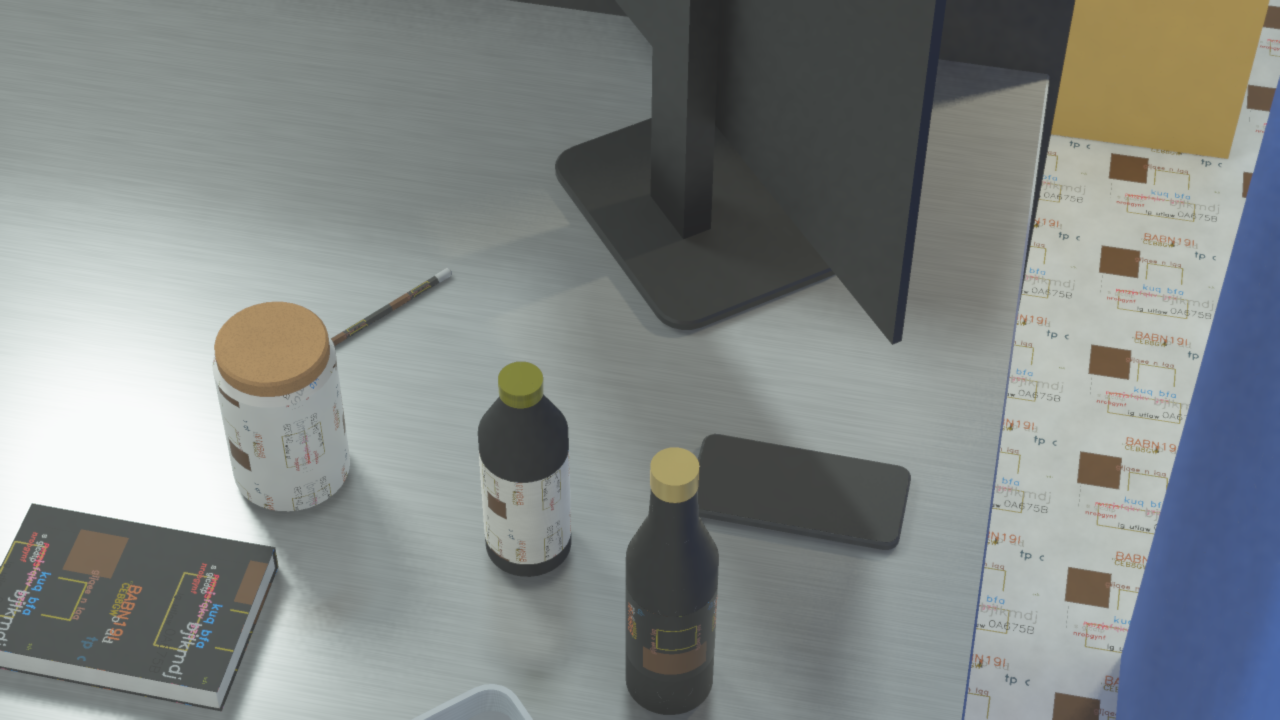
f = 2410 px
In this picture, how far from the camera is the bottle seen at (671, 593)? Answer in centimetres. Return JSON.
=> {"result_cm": 153}
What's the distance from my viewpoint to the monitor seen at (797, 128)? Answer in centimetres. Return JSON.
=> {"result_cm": 170}
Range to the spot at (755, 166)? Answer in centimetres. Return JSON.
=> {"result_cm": 180}
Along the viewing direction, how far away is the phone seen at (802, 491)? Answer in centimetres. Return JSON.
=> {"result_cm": 175}
